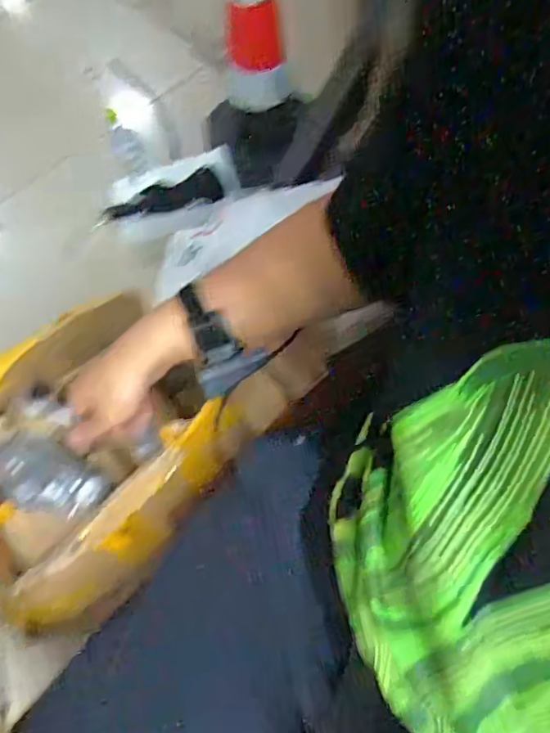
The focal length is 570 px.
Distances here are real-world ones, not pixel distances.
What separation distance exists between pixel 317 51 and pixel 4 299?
935 millimetres

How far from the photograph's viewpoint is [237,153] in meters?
1.39

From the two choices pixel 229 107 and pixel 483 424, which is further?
pixel 229 107

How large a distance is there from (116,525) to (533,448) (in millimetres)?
510

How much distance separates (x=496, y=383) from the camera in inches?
11.00

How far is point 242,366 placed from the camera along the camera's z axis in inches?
21.57

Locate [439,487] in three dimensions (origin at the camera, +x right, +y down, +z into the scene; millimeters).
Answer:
(89, 66, 313)

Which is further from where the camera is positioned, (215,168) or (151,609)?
(215,168)

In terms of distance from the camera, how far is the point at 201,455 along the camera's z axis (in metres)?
0.70

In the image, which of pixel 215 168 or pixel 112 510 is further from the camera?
pixel 215 168

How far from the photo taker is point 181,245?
0.95 m

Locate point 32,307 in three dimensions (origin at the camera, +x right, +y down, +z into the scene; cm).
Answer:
(-59.4, -14.5, 140.6)

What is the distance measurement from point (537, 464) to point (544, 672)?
12.9 centimetres

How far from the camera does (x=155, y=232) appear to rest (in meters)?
1.42

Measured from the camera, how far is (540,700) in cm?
31.6

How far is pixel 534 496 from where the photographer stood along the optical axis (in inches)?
11.03

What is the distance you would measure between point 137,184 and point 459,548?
49.12 inches

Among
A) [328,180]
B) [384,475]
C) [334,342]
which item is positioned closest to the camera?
[384,475]

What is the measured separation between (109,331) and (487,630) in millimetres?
588

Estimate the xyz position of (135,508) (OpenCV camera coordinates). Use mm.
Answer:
(-161, 164, 663)

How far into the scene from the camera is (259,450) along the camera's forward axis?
0.69 meters

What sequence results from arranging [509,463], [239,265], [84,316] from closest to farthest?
1. [509,463]
2. [239,265]
3. [84,316]

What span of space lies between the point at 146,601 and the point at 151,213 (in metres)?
1.01
